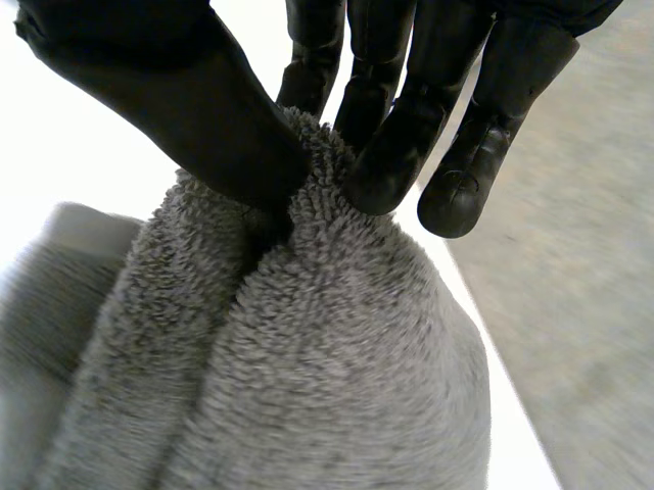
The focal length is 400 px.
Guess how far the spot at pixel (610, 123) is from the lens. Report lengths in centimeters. Around 60.6 centimeters.
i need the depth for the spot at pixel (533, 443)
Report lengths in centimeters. Close to 52.9 centimeters.
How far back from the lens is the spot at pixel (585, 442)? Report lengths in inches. 20.4 inches, roughly.
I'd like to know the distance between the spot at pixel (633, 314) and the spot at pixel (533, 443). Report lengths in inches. Roughly 8.4 inches in a straight line.
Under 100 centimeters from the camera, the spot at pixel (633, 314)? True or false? true
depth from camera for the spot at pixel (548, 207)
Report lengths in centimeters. The camera is 63.3 centimeters from the spot at pixel (548, 207).
